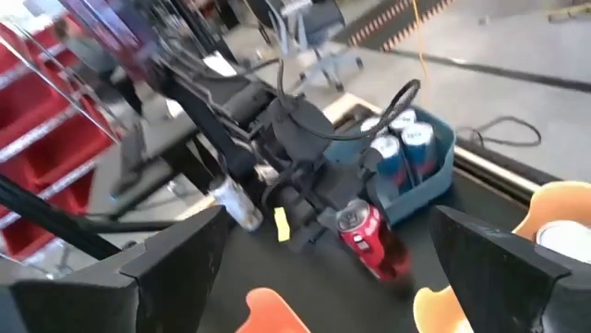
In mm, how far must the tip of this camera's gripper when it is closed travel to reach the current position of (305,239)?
276

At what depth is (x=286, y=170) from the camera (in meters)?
0.379

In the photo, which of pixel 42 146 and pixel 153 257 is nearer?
pixel 153 257

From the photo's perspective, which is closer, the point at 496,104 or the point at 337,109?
the point at 337,109

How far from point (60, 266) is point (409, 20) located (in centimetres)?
402.2

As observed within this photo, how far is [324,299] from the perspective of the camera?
0.535 metres

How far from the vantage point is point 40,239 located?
2.412 metres

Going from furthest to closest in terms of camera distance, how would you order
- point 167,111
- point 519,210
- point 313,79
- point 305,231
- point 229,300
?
point 313,79 → point 167,111 → point 229,300 → point 519,210 → point 305,231

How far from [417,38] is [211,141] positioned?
9.032 ft

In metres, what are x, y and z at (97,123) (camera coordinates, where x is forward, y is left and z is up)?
(2.239, 1.527, 0.340)

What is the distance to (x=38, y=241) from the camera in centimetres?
239.8

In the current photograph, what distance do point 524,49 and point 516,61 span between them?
0.477 ft

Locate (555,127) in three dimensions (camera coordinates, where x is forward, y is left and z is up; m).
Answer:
(1.533, -1.332, 0.214)

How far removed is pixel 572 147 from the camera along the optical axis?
55.79 inches

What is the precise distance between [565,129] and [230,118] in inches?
72.10

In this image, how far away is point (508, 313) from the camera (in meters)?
0.070

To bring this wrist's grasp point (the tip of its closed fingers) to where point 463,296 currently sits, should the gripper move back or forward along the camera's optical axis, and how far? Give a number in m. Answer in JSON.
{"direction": "back", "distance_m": 0.022}

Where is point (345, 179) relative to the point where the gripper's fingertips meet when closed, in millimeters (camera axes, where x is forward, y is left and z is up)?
(241, -44, 5)

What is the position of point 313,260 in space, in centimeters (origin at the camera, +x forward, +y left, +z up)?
(60.3, -2.9, -18.5)

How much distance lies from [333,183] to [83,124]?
266.0 cm

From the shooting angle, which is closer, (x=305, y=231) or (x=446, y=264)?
(x=446, y=264)

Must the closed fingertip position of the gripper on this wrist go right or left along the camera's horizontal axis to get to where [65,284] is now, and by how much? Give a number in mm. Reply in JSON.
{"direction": "left", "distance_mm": 45}

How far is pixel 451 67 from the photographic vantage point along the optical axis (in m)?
2.288

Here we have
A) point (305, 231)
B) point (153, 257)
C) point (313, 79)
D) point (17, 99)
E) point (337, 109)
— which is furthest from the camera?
point (313, 79)

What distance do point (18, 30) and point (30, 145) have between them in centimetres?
81.0

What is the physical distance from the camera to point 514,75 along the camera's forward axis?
1.919 meters

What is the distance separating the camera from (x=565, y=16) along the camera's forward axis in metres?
2.087
